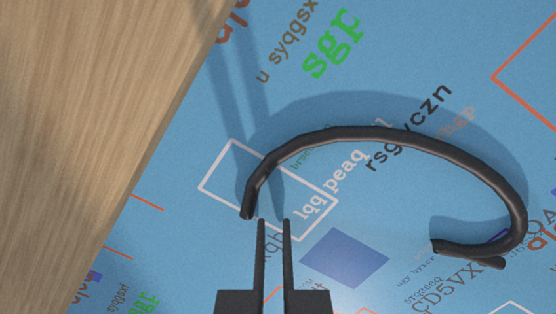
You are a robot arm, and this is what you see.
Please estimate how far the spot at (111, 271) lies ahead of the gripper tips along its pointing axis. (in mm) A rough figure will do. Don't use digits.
Ten millimetres.
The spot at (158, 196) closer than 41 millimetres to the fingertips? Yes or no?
No.
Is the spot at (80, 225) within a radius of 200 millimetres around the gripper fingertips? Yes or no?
Yes.
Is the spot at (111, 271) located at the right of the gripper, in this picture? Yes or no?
No.
